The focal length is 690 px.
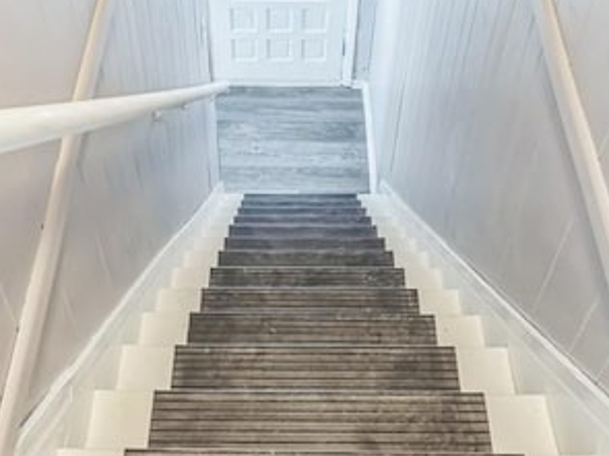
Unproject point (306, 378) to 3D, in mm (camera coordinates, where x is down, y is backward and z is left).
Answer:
(364, -1740, -4)

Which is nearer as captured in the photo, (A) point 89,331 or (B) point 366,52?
(A) point 89,331

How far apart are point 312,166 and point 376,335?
12.4 feet

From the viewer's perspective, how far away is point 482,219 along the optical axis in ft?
7.21

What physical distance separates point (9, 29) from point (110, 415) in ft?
2.67

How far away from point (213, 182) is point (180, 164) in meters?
1.40

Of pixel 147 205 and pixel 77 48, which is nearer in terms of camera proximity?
pixel 77 48

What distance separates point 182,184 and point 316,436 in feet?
6.33

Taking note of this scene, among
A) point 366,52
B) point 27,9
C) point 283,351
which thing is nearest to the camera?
point 27,9

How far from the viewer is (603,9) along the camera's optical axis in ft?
4.02

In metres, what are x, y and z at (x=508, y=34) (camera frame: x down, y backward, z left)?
(-0.53, -1.86, -0.56)

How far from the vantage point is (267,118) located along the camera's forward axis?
595 cm

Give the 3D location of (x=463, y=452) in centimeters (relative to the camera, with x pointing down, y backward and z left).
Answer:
(41, -134, -29)

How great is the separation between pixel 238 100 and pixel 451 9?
358cm

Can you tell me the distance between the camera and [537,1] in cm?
149

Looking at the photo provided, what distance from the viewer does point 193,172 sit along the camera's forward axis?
11.7 ft

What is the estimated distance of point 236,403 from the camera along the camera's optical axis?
156 cm

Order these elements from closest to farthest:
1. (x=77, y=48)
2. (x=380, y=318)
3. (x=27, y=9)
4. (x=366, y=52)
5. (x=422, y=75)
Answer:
1. (x=27, y=9)
2. (x=77, y=48)
3. (x=380, y=318)
4. (x=422, y=75)
5. (x=366, y=52)

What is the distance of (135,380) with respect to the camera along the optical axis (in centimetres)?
170

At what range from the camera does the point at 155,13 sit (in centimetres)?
250

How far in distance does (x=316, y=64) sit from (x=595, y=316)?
4.93m

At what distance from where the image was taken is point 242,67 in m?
5.92

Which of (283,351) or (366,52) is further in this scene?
(366,52)
